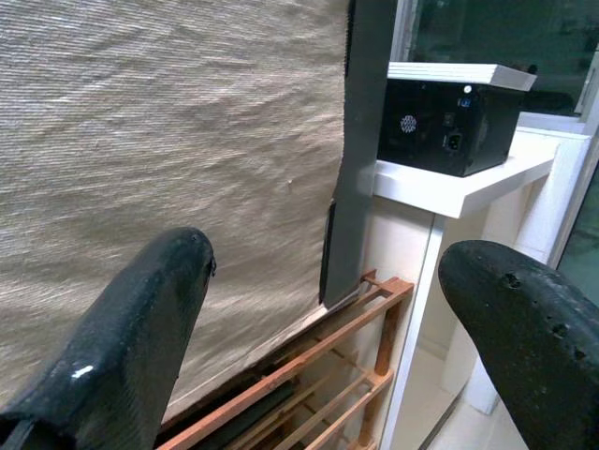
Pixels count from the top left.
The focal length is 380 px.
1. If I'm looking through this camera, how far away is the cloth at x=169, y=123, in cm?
24.3
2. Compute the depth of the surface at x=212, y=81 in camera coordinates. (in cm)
25.6
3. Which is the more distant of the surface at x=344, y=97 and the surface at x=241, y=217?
surface at x=344, y=97
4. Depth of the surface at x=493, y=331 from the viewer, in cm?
8.0
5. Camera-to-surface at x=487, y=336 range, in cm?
8.2
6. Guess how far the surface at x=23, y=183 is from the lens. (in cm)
19.9
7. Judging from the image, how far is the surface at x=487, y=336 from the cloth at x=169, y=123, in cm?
22.4
